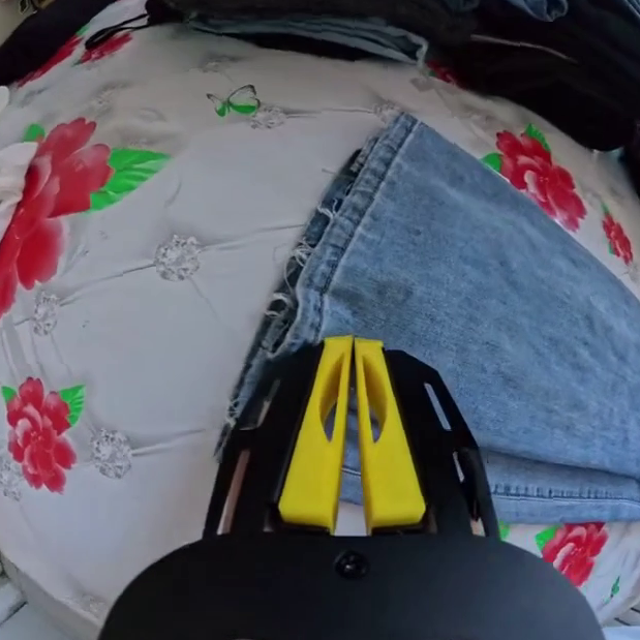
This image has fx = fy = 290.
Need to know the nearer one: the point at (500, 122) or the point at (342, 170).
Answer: the point at (342, 170)
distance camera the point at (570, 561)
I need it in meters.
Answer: 0.163 m
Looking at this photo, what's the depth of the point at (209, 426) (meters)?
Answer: 0.170 m
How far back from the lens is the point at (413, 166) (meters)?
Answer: 0.235 m
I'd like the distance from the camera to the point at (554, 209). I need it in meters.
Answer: 0.252 m
